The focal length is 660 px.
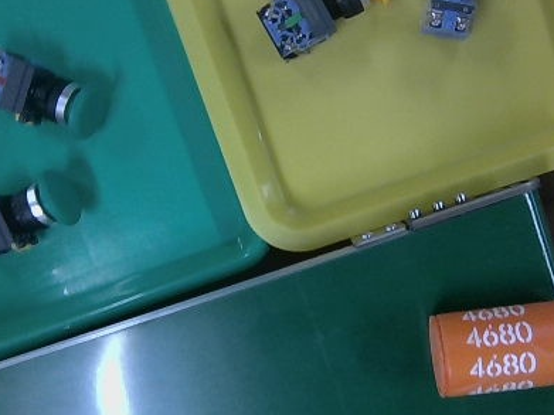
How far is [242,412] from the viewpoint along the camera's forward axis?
0.390 meters

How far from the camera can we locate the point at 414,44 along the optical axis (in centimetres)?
43.5

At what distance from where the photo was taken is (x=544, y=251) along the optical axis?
1.225ft

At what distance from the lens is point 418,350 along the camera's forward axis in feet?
1.247

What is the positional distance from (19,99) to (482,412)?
0.341 metres

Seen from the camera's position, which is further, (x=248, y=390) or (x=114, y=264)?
(x=114, y=264)

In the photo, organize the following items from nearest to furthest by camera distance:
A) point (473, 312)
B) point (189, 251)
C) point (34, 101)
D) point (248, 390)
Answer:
point (473, 312), point (248, 390), point (34, 101), point (189, 251)

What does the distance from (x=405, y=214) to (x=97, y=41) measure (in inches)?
9.09

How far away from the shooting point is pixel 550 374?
1.138ft

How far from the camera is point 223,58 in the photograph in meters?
0.429

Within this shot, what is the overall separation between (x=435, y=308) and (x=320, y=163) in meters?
0.128

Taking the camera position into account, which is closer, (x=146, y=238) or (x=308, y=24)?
(x=308, y=24)

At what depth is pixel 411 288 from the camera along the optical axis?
0.378 meters

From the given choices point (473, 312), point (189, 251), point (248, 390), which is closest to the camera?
point (473, 312)

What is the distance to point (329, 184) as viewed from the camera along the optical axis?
0.446m

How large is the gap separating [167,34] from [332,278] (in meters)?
0.196

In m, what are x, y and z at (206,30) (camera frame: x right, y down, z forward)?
(-0.043, -0.109, 0.421)

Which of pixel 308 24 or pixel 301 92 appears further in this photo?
pixel 301 92

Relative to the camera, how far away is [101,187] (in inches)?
18.08

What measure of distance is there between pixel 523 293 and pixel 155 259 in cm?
24.3

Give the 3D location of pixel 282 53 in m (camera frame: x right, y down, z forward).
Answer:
(0.004, -0.094, 0.409)

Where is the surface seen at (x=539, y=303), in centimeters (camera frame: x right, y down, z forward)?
(15.0, 5.5, 36.3)

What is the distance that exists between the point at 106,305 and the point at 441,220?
0.733 feet
